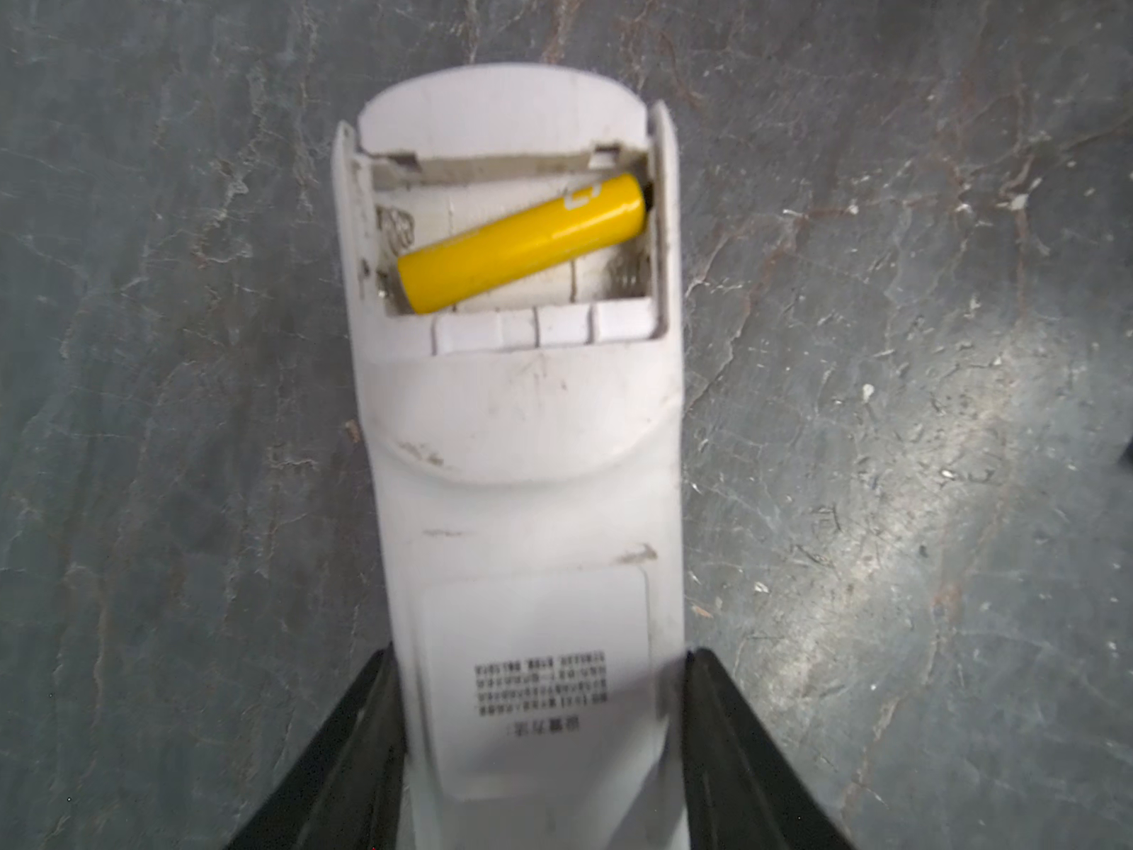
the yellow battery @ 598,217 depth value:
7.7 cm
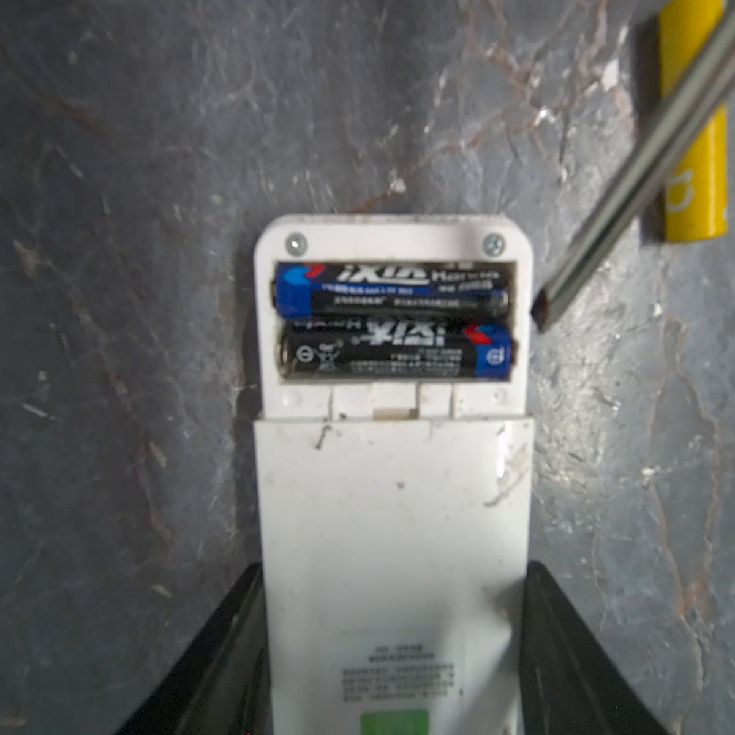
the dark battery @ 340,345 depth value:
7.7 cm
